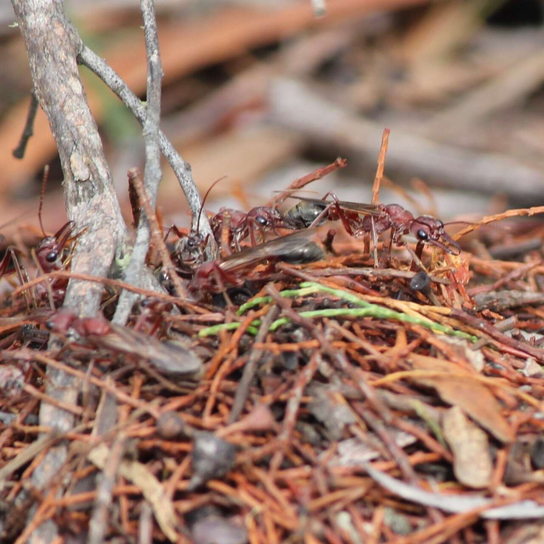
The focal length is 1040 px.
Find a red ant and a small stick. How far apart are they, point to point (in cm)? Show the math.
Red ant: at (373, 220), depth ≈ 13.3 cm
Small stick: at (156, 231), depth ≈ 12.0 cm
Offset across the image ≈ 2.6 cm
Depth offset = 13.3 − 12.0 = 1.3 cm
Straight-line distance = √(offset across the image² + depth offset²) = √(2.6² + 1.3²) = 2.9 cm
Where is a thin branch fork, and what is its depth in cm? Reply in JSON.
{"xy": [164, 143], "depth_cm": 13.0}
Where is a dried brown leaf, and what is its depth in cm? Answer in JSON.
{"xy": [466, 395], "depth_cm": 11.0}
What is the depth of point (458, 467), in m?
0.105
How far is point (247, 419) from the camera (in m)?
0.107
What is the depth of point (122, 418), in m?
0.109
